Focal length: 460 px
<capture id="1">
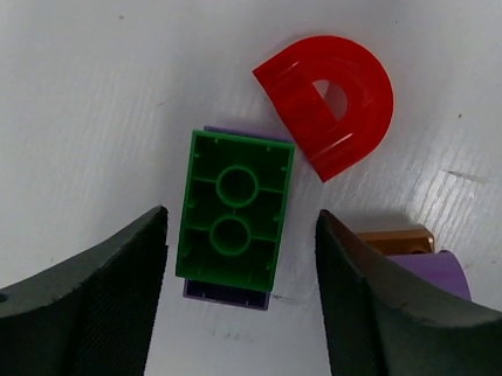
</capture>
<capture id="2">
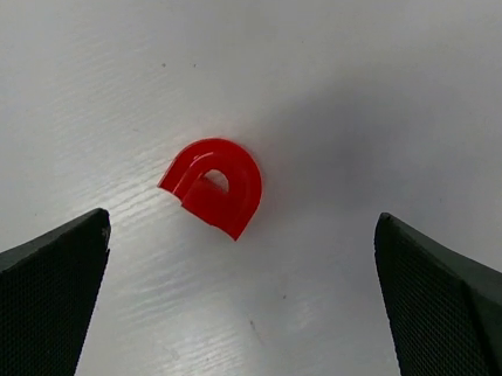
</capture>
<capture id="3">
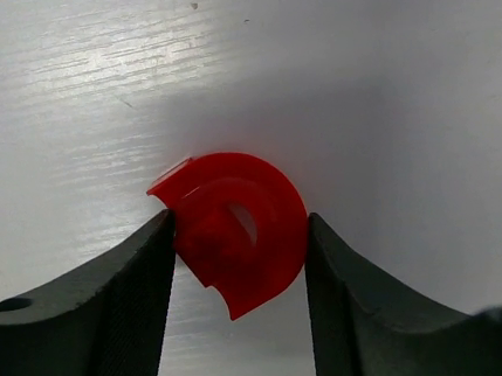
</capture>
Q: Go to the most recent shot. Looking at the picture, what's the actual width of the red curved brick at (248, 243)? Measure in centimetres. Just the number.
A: 4
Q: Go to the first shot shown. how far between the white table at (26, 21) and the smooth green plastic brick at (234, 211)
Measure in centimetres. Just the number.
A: 11
